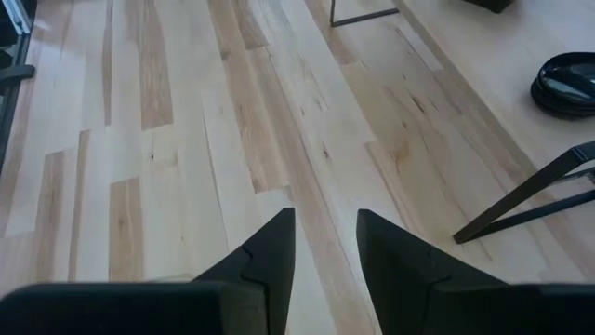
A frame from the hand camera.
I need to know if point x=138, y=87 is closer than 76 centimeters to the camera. Yep
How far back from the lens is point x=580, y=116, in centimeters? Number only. 22.0
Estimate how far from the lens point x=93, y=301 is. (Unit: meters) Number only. 0.036
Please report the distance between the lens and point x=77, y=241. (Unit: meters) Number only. 0.344
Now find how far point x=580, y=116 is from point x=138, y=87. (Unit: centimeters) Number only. 52.1
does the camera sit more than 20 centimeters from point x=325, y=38 Yep
